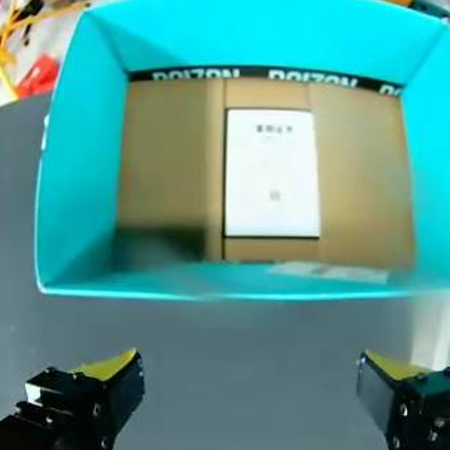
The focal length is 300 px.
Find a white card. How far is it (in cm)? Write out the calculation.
Location: (271, 171)
Opposite edges: (225, 172), (316, 173)
Apparent span = sqrt((316 - 225)^2 + (173 - 172)^2) = 91 px
Real span ≈ 11.1 cm
Depth = focal length * real span / apparent span = 300 * 11.1 / 91 = 36.6 cm
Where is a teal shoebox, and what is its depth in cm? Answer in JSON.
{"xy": [71, 161], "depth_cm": 23.3}
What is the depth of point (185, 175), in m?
0.344
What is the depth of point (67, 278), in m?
0.231
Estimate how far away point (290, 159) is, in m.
0.345
